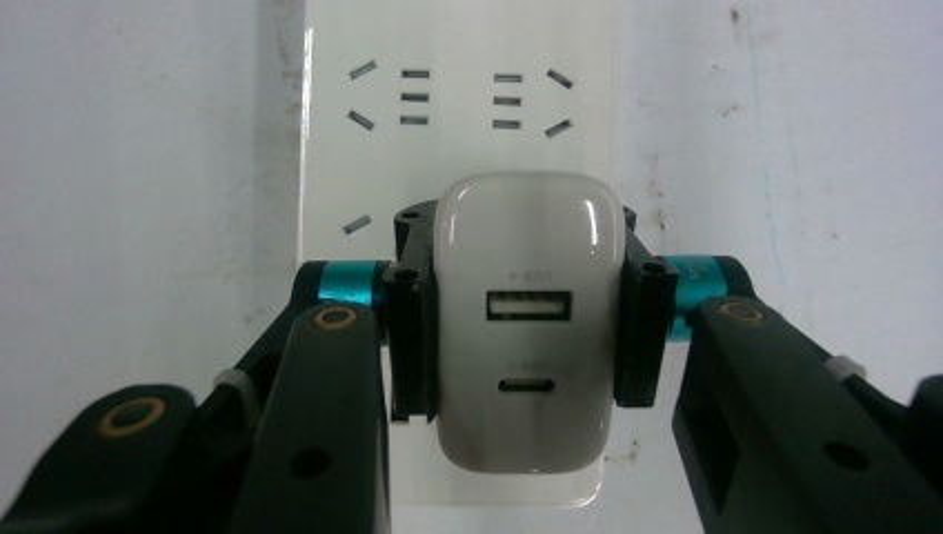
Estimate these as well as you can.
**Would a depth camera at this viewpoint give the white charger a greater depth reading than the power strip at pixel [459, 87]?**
no

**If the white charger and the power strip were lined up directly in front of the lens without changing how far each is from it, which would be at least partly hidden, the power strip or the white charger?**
the power strip

